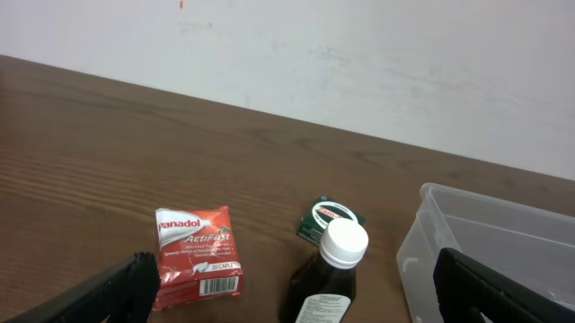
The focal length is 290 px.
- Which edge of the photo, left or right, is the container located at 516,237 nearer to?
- Right
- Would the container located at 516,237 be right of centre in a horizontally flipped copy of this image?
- No
